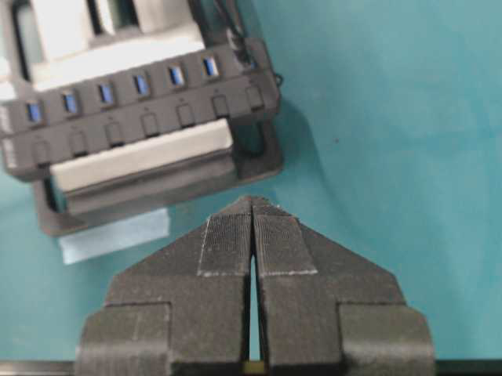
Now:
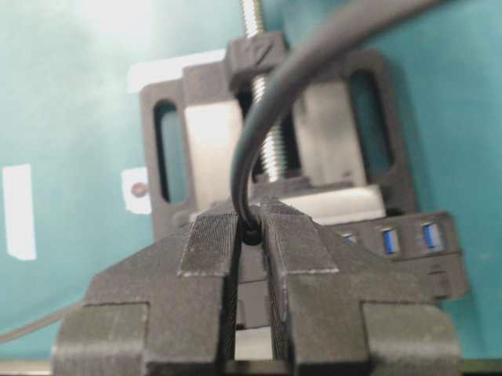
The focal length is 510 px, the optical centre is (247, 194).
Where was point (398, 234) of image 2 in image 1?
[216, 60]
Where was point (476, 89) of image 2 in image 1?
out of view
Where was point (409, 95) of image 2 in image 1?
out of view
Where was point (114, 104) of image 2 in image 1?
out of view
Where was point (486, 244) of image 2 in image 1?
[316, 84]
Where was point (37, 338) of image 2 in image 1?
out of view
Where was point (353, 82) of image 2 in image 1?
out of view
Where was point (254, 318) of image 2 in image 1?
[96, 144]
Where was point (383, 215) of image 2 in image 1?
[203, 45]
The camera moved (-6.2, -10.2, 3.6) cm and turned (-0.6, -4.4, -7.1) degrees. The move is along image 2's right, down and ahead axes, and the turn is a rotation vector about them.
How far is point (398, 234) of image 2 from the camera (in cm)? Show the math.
Same point in image 1: (216, 60)
Lens distortion: small
Without the rotation = (216, 60) rotated by (0.6, 4.4, 7.1) degrees = (272, 54)
Shift in y = 54 - 234 = -180 px
Pixels from centre = 54 - 194 = -140 px
Depth = (focal length * move down - pixels from centre * move ahead) / shift = (510 * (-10.2) - (-140) * 3.6) / (-180) = (-5202 - (-504)) / (-180) = -4698 / (-180) = 26.1 cm
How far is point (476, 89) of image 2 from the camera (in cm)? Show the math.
Same point in image 1: out of view, so can't triangulate
Depth: about 33.1 cm
